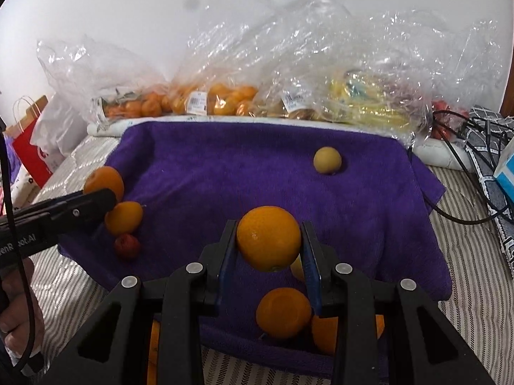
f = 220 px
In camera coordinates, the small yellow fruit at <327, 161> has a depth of 20.7 centimetres.
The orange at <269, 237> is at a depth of 9.8 centimetres.
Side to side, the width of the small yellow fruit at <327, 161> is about 2.9 centimetres.
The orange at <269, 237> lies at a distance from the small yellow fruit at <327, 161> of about 12.9 centimetres.
